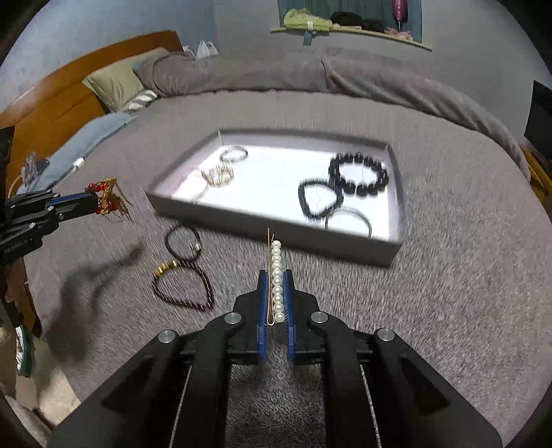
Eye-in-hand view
Using depth, how far is pixel [255, 45] from pixel [183, 309], in centimetres? Reply in plain English.
Just about 253.2 cm.
Seen from the camera, which is farther off, pixel [183, 309] or pixel [213, 207]? Reply in plain English.
It's pixel [213, 207].
Does the gap between the lens and pixel [443, 231] exceed 40 cm?
nope
distance from camera to pixel [167, 354], in centimetres? Reply in plain English.
I'd estimate 5.7 cm.
How far off is pixel [306, 149] from whoever took this picture, in centimetres? Reply in plain English.
Approximately 31.6 cm.
How far away does pixel [346, 82] sit from the point where this was shot, in centimetres? Reply in plain English.
The depth is 52.8 cm.
Distance of pixel [255, 45] from the lens, in centimetres? Reply in plain English.
It's roughly 167.2 cm from the lens.
